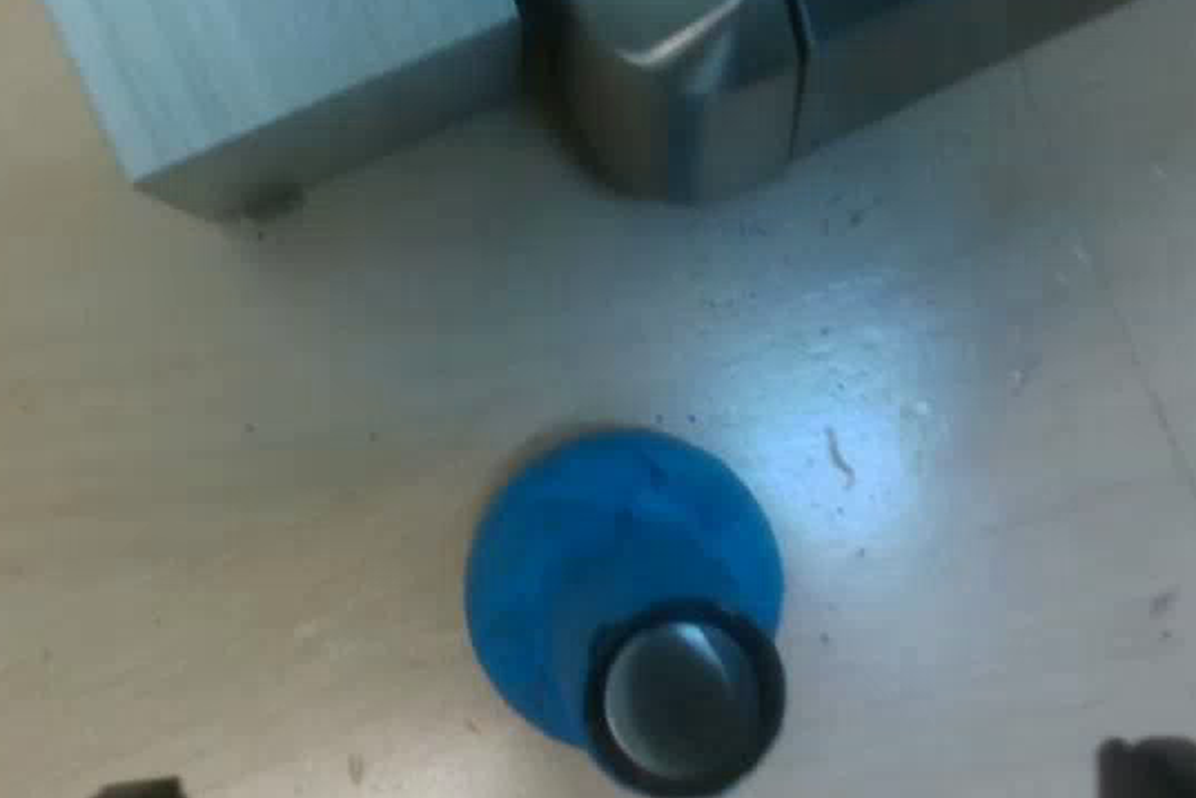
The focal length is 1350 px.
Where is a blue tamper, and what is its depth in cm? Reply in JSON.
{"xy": [626, 565], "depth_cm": 17.1}
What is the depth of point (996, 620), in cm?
22.6
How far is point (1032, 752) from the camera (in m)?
0.23
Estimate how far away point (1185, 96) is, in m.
0.22
